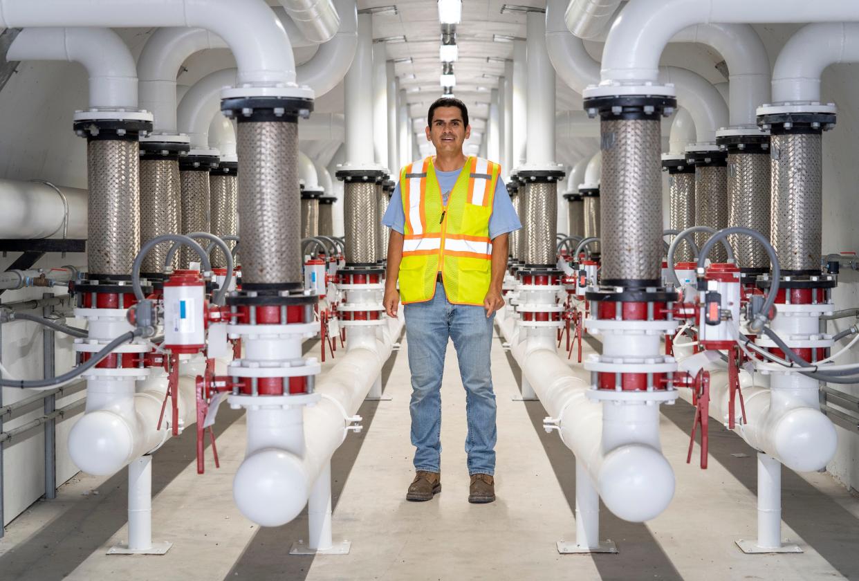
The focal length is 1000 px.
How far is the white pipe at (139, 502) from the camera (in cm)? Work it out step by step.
Opposite edges: (140, 457), (139, 550)
Physical size: about 36.3 cm
Apparent size = sqrt((140 - 139)^2 + (550 - 457)^2) = 93 px
Distance = focal length * physical size / apparent size = 1000 * 36.3 / 93 = 390.3 cm
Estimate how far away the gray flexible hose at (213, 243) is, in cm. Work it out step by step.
Opposite edges: (169, 246), (231, 286)
Physical size: about 29.4 cm
Apparent size = sqrt((231 - 169)^2 + (286 - 246)^2) = 74 px
Distance = focal length * physical size / apparent size = 1000 * 29.4 / 74 = 397.3 cm
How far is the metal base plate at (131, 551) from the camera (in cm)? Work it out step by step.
Opposite edges: (109, 548), (170, 548)
Physical size: about 23.8 cm
Apparent size = 170 - 109 = 61 px
Distance = focal length * physical size / apparent size = 1000 * 23.8 / 61 = 390.2 cm
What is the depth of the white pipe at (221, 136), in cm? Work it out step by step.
Opposite edges: (220, 110), (222, 161)
Physical size: about 36.4 cm
Apparent size = sqrt((222 - 220)^2 + (161 - 110)^2) = 51 px
Distance = focal length * physical size / apparent size = 1000 * 36.4 / 51 = 713.7 cm
